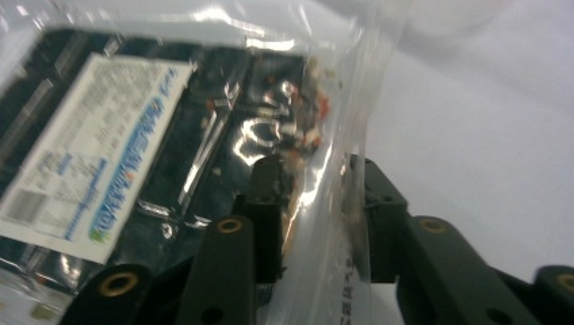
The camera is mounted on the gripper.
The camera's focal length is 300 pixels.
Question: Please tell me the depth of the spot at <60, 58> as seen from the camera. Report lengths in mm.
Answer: 162 millimeters

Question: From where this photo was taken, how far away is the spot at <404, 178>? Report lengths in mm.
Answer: 128 millimeters

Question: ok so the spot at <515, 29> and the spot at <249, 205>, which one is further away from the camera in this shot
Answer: the spot at <515, 29>

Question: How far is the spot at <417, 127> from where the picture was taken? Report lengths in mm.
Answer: 136 millimeters

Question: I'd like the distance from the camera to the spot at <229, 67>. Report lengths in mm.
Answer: 144 millimeters

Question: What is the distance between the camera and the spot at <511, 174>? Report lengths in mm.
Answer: 123 millimeters

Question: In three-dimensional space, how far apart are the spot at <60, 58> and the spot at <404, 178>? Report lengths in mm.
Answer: 191 millimeters

